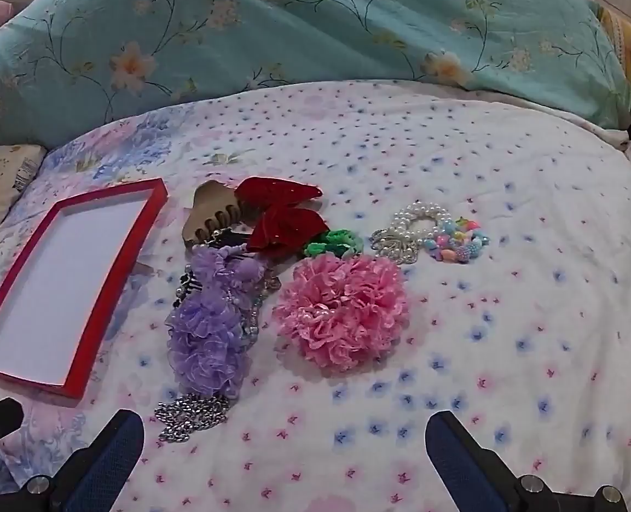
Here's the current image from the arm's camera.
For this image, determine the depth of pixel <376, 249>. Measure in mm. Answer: 300
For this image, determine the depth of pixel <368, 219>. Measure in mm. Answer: 335
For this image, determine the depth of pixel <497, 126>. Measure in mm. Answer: 474
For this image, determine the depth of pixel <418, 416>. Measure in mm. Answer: 183
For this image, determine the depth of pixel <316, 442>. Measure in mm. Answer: 183
